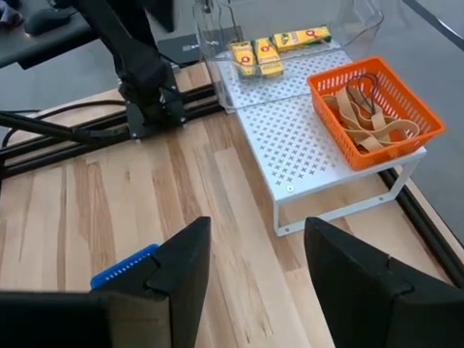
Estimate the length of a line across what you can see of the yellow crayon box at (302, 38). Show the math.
Physical span ≈ 10.3 cm
Endpoints: (275, 43), (330, 34)
Span in pixels = sqrt((330 - 275)^2 + (43 - 34)^2) = 56 px
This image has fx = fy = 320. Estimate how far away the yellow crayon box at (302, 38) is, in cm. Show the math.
Distance from the camera = focal length * physical span / span in pixels = 320 * 10.3 / 56 = 58.9 cm
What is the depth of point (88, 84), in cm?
212.4
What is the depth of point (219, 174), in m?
0.612
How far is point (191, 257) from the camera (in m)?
0.074
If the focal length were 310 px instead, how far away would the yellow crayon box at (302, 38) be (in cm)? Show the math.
Distance from the camera = focal length * physical span / span in pixels = 310 * 10.3 / 56 = 57.0 cm
